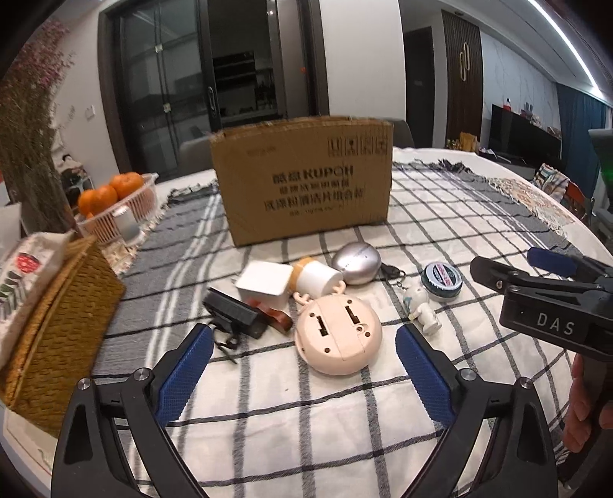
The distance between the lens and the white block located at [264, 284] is 9 in.
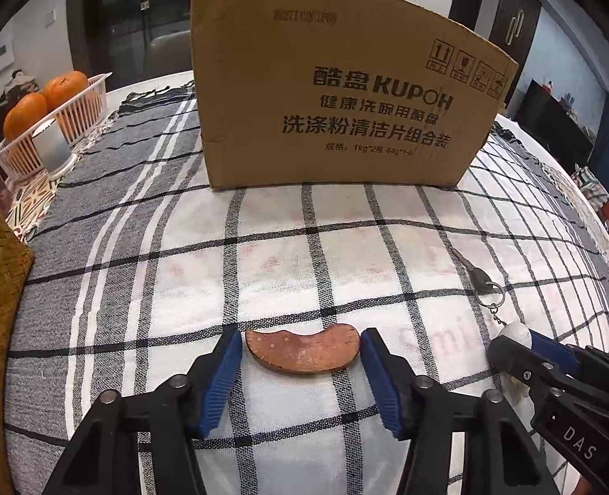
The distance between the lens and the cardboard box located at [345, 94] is 5 in.
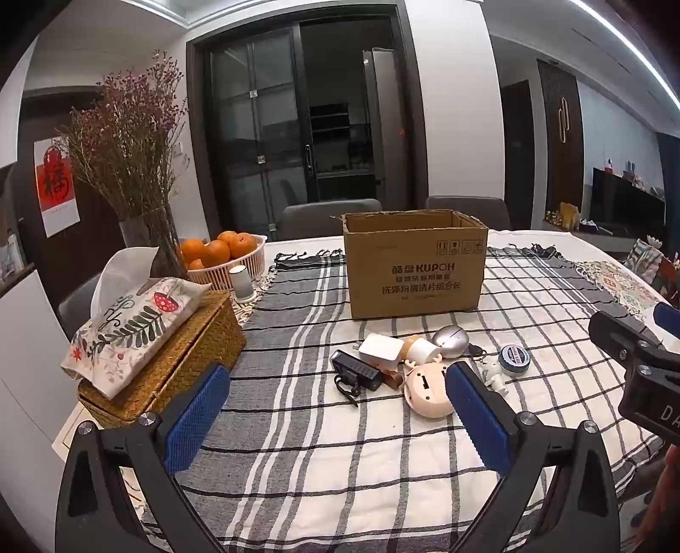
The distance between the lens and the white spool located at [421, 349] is 12 in.
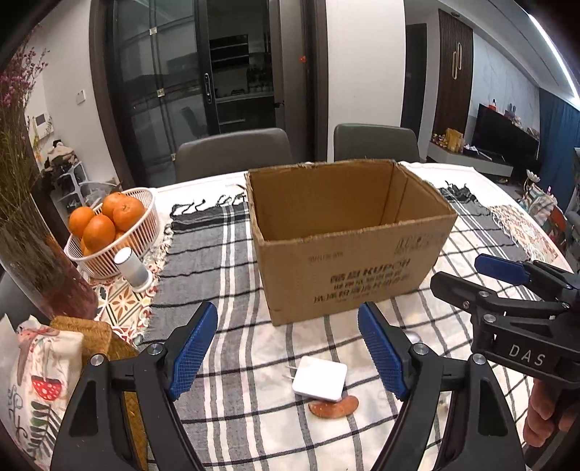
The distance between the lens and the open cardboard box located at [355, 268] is 9 in.
